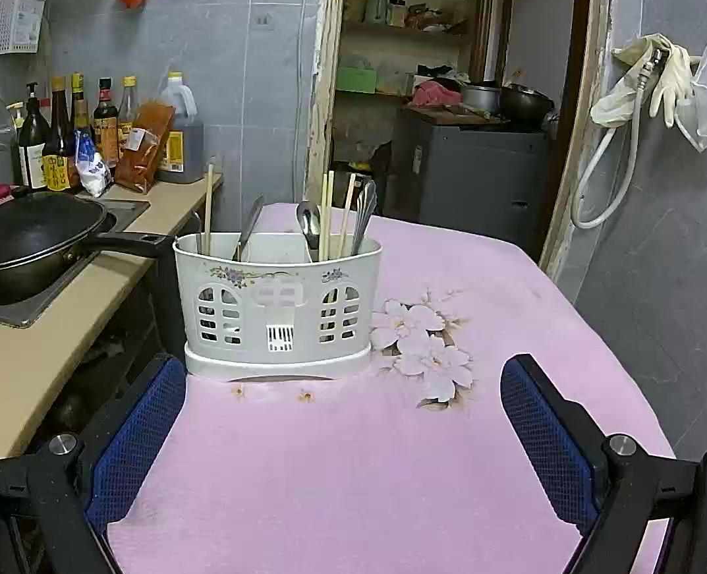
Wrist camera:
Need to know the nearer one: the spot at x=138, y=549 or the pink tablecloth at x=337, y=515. The spot at x=138, y=549.
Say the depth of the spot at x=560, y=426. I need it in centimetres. 8.0cm.
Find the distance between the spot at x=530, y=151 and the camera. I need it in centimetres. 131.4cm.
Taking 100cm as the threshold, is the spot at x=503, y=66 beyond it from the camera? Yes.
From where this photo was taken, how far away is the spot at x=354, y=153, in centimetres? 205.7cm.
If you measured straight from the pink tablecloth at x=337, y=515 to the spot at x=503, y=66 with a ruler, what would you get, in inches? 81.9in.
